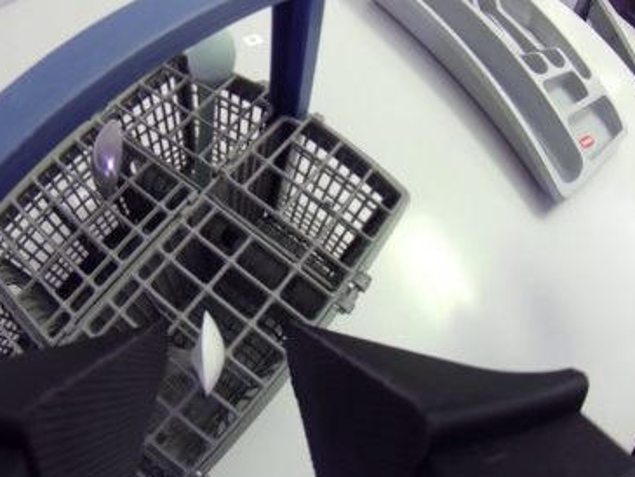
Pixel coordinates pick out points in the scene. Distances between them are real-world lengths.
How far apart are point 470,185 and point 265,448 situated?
0.282 metres

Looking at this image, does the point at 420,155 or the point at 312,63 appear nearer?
the point at 312,63

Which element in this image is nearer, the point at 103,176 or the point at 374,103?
the point at 103,176

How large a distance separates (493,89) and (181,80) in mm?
316

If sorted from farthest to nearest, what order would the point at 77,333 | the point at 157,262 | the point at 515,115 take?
the point at 515,115 > the point at 157,262 > the point at 77,333

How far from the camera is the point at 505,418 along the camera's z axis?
0.143ft

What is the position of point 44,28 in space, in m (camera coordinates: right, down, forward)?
(-0.304, -0.251, 0.330)

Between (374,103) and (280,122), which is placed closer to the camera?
(280,122)

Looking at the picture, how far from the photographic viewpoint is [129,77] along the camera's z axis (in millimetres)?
67

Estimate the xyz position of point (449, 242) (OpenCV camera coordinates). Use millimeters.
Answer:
(113, 4, 323)

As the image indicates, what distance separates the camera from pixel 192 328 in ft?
0.464

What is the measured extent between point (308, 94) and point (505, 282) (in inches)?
9.80

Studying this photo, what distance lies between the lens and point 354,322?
0.915 ft

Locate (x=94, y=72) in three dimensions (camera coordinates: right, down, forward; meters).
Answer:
(-0.040, -0.031, 0.060)

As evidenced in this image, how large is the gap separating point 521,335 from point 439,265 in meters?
0.102

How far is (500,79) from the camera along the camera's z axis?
419 mm

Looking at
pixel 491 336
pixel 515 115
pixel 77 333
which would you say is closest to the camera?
pixel 77 333

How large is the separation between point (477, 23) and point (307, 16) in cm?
39.8

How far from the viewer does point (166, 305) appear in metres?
0.143

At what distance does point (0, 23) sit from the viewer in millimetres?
323

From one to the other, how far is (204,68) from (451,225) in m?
0.241

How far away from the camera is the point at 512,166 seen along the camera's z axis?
0.378 m

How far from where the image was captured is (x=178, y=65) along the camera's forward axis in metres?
0.184
